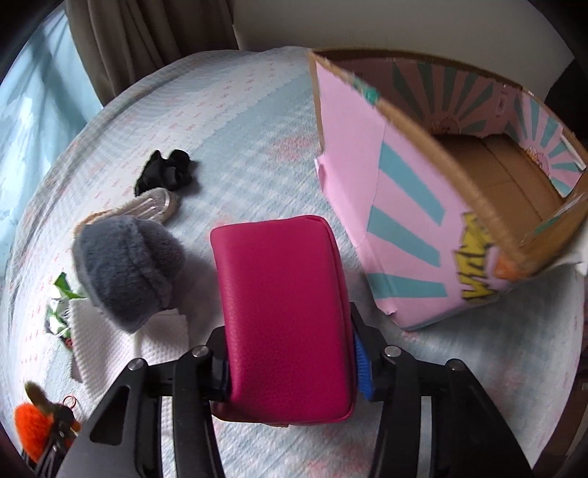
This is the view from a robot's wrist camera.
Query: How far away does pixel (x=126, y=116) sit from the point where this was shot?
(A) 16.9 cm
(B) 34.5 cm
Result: B
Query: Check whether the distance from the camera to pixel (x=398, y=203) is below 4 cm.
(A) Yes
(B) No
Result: B
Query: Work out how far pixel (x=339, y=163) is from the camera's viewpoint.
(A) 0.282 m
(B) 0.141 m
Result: B
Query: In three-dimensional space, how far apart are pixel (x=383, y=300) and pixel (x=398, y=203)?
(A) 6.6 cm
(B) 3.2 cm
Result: A
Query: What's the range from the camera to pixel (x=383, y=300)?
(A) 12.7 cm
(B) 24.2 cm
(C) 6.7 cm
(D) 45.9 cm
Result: A
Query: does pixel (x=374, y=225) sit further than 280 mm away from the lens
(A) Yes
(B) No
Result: B
